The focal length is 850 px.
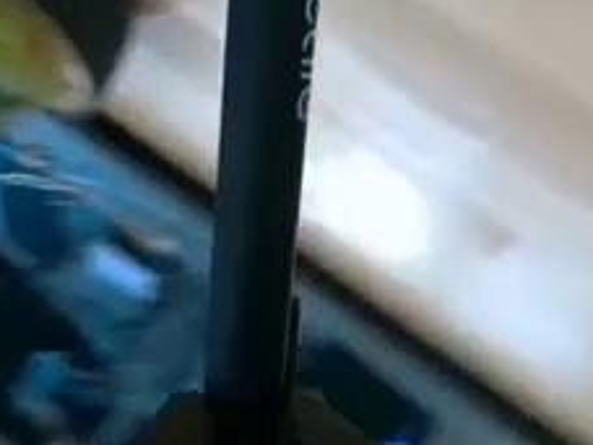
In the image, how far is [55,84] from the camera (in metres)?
0.396

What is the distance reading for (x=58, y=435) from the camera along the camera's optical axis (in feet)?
10.729

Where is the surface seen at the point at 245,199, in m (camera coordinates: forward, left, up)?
(0.091, 0.006, 0.002)

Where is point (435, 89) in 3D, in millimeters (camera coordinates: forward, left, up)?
(359, -54, 53)

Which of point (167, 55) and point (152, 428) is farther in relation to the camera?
point (167, 55)

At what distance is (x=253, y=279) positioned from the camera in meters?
0.093

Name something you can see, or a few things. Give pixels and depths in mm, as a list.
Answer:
- black pen (258,121): 89 mm

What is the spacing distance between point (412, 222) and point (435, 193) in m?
0.032

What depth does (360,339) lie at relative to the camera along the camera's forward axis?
0.565 m

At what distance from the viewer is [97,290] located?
11.631 feet

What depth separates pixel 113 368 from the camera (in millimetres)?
3383

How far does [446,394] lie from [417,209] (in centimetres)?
16.4

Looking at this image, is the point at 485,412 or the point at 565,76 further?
the point at 485,412

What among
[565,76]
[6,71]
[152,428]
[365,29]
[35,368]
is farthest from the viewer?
[35,368]

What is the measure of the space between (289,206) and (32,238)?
12.458 feet

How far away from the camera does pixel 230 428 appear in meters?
0.097

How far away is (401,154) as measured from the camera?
1.336ft

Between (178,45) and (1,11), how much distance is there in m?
0.104
